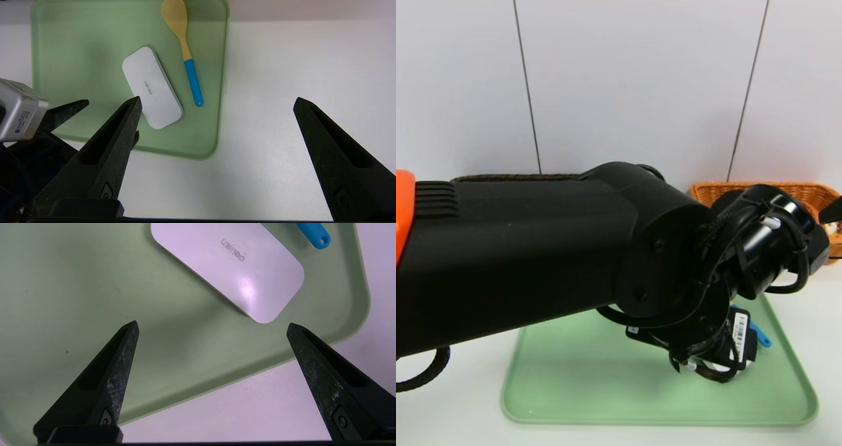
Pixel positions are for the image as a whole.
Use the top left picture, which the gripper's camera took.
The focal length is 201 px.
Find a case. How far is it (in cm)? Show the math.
Position in the image: (151, 88)
Opposite edges: (133, 52), (169, 123)
Apparent size = √((169 - 133)² + (123 - 52)²) = 80 px
True size ≈ 13.1 cm
Depth = focal length · true size / apparent size = 201 · 13.1 / 80 = 32.9 cm
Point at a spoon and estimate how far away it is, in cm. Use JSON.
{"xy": [187, 53], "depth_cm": 32.4}
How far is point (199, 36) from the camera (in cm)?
32.8
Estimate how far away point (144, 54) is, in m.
0.323
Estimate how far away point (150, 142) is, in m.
0.365
